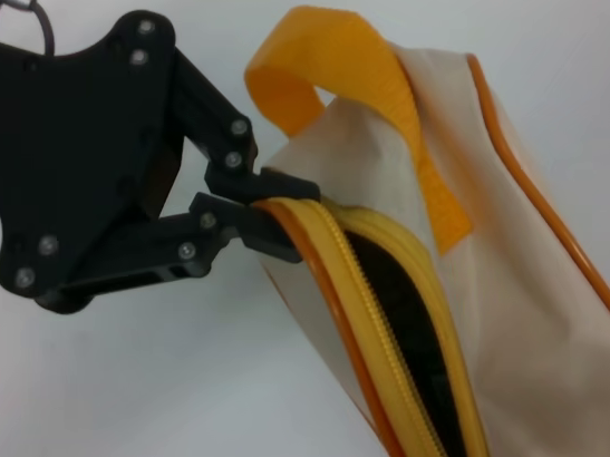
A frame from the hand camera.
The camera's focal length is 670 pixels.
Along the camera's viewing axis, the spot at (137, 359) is 342 mm out.
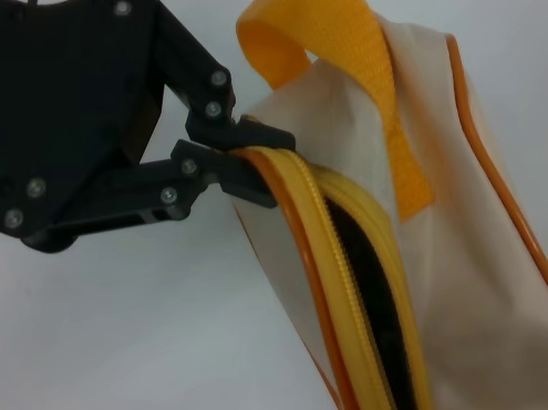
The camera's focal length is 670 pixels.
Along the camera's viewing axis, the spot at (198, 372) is 339 mm out.
